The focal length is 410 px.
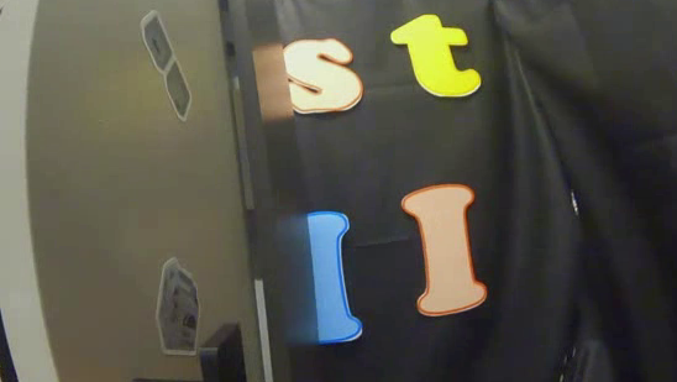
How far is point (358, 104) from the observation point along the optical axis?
2.926 ft

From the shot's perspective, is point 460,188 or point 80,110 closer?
point 80,110

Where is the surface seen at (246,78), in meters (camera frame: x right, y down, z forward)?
(-0.069, -0.105, 0.303)

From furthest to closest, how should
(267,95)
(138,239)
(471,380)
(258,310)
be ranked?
(471,380), (267,95), (258,310), (138,239)

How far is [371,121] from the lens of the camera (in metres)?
0.885

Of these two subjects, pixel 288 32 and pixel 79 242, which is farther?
pixel 288 32

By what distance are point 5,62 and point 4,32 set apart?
1.3 cm

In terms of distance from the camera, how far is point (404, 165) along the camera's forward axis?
0.870 m

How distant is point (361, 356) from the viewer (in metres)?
0.789

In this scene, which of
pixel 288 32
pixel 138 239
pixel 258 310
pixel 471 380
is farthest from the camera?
pixel 288 32

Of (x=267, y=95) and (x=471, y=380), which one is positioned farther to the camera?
(x=471, y=380)

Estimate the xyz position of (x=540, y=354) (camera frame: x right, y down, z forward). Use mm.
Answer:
(508, 400, 787)

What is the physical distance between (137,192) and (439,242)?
786 mm

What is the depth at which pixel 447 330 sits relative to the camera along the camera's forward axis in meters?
0.812

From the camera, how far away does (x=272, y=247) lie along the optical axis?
291 millimetres

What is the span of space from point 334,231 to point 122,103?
0.695 metres

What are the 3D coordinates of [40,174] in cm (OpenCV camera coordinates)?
(-6.6, -0.7, 7.1)

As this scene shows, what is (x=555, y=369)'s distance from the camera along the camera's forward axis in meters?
0.768

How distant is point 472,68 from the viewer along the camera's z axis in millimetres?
930

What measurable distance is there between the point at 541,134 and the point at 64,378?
1.001 meters

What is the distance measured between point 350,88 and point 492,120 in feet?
1.146

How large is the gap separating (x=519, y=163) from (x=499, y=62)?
30.5 centimetres

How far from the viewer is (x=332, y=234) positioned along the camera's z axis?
79.4cm
